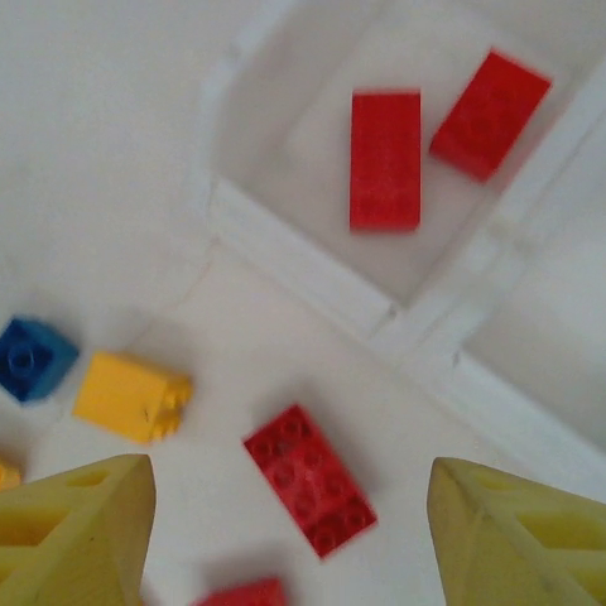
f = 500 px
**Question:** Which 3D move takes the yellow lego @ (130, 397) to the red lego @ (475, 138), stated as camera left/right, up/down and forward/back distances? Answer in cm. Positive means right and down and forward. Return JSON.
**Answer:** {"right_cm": 15.2, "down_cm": -11.4, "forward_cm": -0.4}

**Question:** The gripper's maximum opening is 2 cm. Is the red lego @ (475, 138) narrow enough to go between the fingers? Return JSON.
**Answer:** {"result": false}

